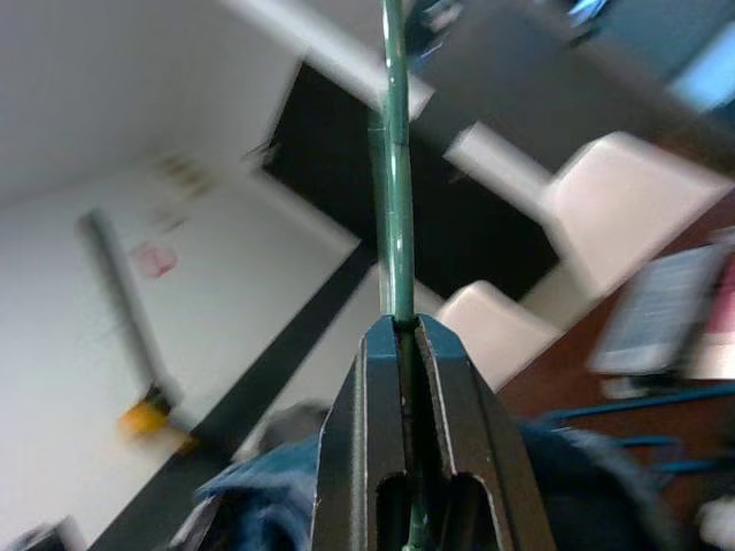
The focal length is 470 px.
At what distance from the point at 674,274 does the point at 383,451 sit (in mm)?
656

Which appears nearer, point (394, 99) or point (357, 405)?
point (357, 405)

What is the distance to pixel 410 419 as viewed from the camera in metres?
0.089

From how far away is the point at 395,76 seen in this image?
114 mm

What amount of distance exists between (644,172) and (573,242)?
0.238 m

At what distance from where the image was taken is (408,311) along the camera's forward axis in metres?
0.104

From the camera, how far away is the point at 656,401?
0.491m

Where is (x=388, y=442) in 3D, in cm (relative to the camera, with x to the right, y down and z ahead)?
(0.4, 2.6, 7.0)

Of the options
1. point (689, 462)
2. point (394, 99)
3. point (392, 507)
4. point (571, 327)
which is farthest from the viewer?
point (571, 327)

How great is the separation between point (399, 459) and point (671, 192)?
1114 millimetres

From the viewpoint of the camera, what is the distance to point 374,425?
7.2 centimetres

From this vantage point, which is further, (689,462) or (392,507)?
(689,462)

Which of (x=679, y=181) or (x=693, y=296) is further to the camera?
(x=679, y=181)

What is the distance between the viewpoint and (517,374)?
844mm

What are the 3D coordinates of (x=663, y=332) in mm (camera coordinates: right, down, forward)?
(342, 74, 527)

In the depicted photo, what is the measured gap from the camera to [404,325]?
102mm

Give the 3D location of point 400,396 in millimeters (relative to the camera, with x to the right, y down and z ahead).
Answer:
(6, 22, 79)

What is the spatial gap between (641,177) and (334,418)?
1.143m

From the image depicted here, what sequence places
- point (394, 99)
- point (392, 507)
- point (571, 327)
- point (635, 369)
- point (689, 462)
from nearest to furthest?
point (392, 507), point (394, 99), point (689, 462), point (635, 369), point (571, 327)

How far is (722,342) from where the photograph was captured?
0.477 metres

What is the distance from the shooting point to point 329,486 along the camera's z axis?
0.225ft

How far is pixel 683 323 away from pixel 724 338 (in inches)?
1.70

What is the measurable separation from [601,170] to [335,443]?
121.0 cm
